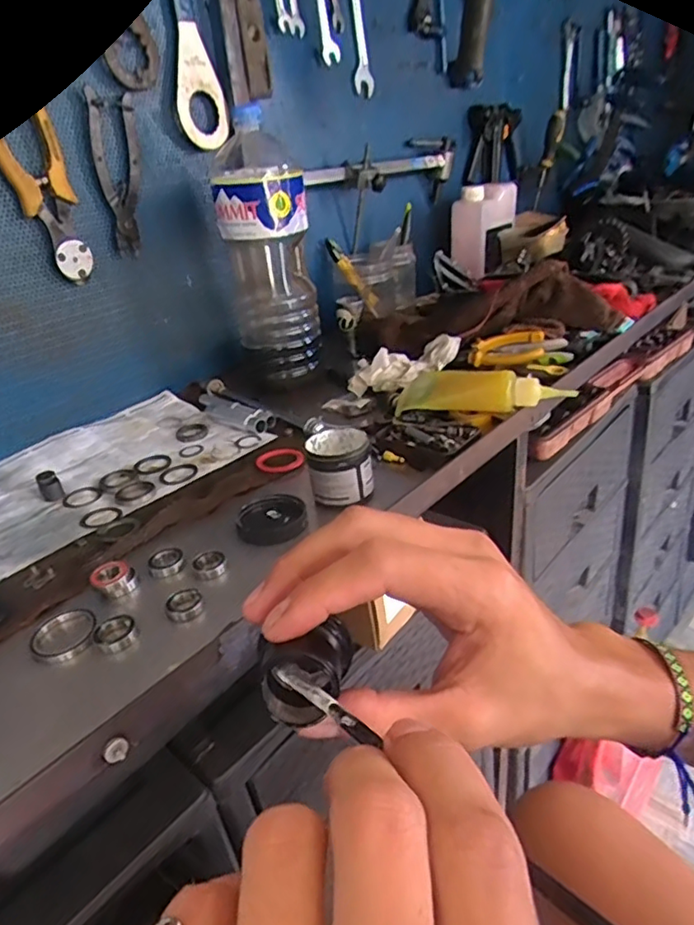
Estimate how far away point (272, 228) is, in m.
0.653
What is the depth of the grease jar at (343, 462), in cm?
49.8
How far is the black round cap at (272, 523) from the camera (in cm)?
47.5
